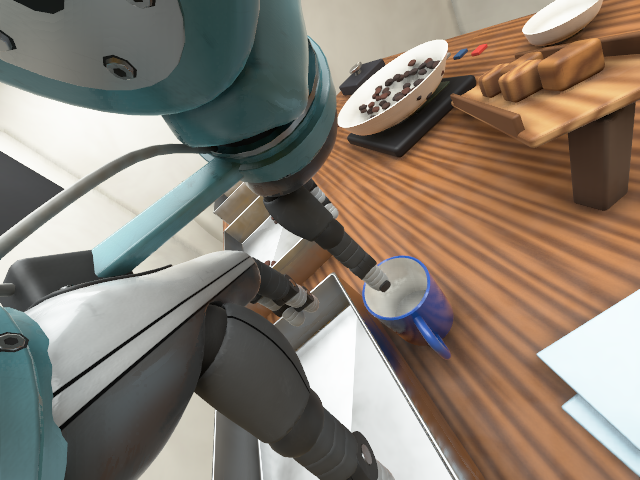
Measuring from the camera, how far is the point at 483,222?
39.6 centimetres

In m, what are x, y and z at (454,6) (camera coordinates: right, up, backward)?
(1.169, 2.029, -2.186)

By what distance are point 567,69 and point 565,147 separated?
16.3cm

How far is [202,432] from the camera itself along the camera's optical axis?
1.204 metres

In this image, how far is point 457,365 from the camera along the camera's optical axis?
0.306m

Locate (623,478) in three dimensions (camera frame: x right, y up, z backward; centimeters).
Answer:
(23.6, -18.5, -19.5)

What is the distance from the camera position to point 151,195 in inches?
81.76

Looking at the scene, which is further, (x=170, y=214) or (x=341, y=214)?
(x=341, y=214)

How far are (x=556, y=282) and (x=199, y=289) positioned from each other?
0.382 m

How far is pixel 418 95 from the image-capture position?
0.578 m

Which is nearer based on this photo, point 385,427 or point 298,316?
point 298,316

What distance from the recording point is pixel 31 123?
1.660 m

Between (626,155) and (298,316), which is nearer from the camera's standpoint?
(298,316)

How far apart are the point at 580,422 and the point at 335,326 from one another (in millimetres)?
302

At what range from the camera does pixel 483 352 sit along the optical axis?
29.8cm

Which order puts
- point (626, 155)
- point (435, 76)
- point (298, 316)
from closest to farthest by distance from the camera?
point (298, 316) < point (626, 155) < point (435, 76)

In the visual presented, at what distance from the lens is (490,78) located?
40.5 cm

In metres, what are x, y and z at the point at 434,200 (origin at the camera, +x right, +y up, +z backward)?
(0.222, 0.077, -0.487)

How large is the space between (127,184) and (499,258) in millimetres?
2456

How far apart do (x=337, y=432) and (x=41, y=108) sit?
2.571 meters

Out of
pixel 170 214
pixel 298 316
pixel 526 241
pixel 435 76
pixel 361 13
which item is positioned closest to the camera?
pixel 170 214

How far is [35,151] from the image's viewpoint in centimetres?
172.7

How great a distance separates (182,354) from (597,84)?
1.349ft
